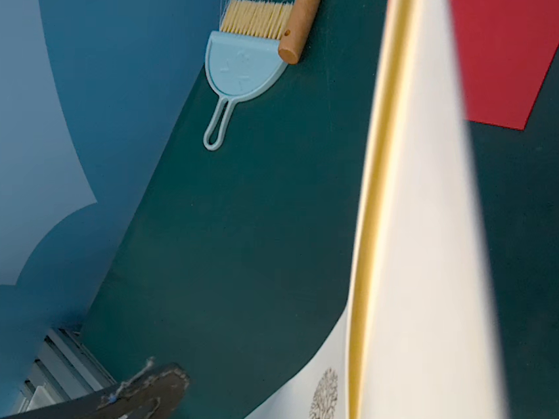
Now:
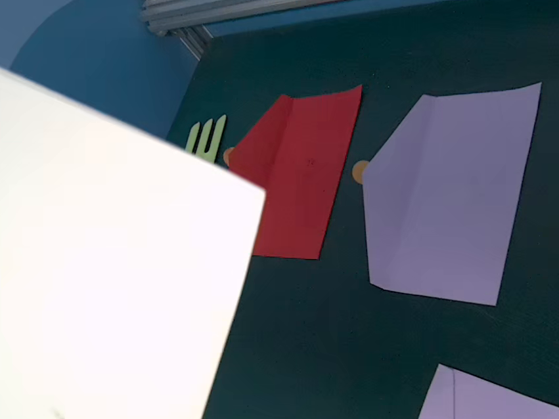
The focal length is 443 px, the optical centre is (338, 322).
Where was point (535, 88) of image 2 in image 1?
out of view
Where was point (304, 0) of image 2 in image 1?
out of view
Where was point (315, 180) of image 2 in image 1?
out of view
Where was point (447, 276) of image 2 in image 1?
out of view
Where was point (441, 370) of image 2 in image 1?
out of view
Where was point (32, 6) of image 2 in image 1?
out of view
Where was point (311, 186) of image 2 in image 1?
[524, 7]
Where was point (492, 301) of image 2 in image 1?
out of view
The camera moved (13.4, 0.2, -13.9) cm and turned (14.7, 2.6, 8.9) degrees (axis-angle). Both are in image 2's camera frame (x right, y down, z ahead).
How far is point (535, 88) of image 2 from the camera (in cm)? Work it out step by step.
In image 1: out of view, so can't triangulate
Depth: about 44.9 cm
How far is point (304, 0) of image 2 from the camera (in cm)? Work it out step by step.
In image 1: out of view, so can't triangulate
Depth: about 57.9 cm
